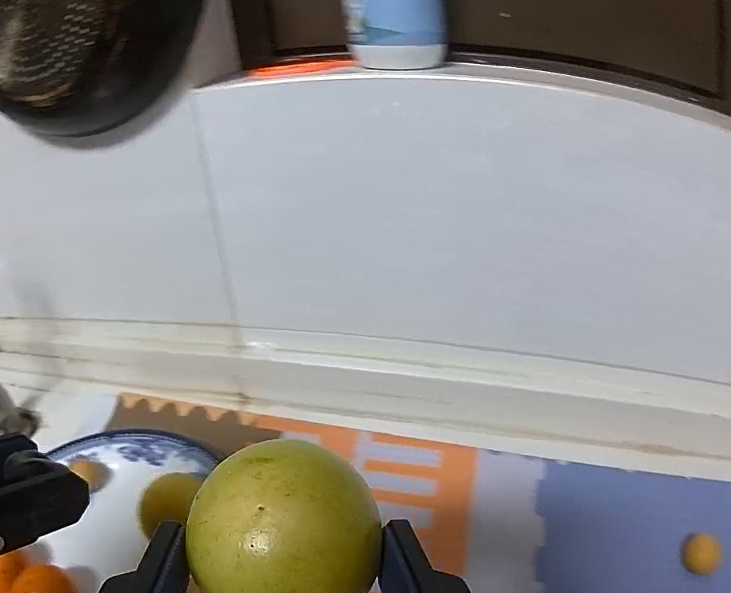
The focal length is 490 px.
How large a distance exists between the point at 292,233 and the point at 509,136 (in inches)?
6.20

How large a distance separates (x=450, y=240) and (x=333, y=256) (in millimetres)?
80

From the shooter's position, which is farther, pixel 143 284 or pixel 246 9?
pixel 143 284

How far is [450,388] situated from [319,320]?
0.356 feet

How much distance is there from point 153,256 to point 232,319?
0.08 meters

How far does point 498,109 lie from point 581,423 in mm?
229

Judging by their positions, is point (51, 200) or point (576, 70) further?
point (51, 200)

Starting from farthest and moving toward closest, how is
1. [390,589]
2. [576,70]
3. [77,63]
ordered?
[576,70] > [77,63] > [390,589]

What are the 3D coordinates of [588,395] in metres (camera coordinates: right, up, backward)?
(0.165, -0.064, -0.332)

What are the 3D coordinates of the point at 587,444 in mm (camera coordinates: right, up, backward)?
(176, -104, -343)

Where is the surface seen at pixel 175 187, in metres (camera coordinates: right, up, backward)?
(-0.131, 0.083, -0.330)

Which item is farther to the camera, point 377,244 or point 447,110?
point 377,244

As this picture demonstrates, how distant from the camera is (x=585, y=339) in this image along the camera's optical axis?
32.8 centimetres

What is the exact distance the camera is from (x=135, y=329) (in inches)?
15.78

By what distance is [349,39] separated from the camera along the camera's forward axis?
0.29 meters

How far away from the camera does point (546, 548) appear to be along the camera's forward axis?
0.27m

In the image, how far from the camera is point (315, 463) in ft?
0.34

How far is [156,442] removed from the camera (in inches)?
13.08

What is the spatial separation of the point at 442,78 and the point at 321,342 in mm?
210

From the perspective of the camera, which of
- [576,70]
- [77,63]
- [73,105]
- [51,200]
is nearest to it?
[77,63]

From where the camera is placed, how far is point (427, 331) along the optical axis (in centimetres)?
35.3

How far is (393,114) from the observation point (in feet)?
0.93

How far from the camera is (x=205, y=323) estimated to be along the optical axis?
0.39m
